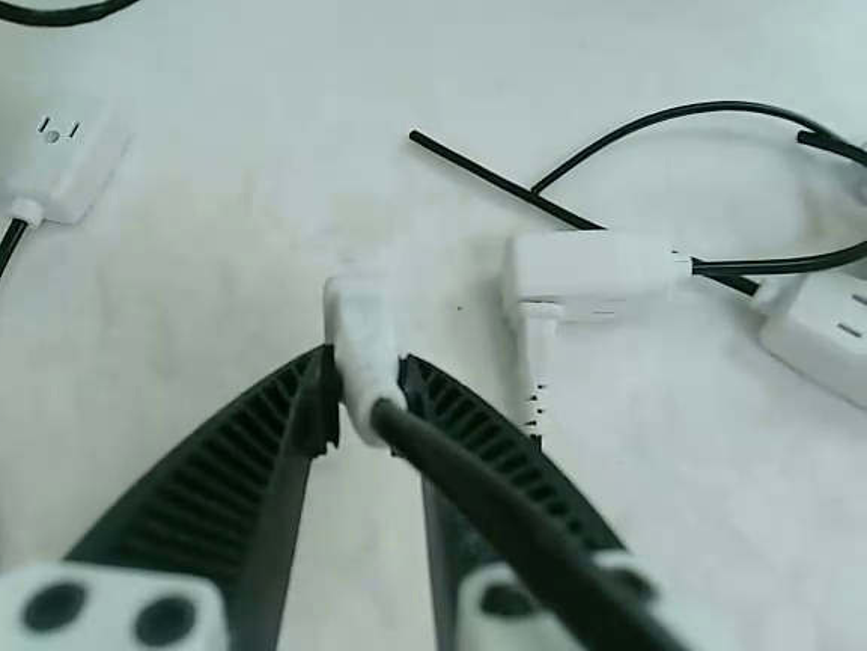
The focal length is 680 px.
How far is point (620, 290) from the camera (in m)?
0.205
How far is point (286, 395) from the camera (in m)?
0.125
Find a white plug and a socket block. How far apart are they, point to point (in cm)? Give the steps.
White plug: pixel (360, 339), depth ≈ 13.6 cm
Socket block: pixel (824, 333), depth ≈ 20.2 cm
Gap across the image ≈ 13.5 cm
Depth gap = 20.2 - 13.6 = 6.6 cm
Straight-line distance = √(gap across the image² + depth gap²) = √(13.5² + 6.6²) = 15.0 cm
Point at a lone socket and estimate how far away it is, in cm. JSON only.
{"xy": [62, 163], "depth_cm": 25.9}
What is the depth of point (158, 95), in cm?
29.5
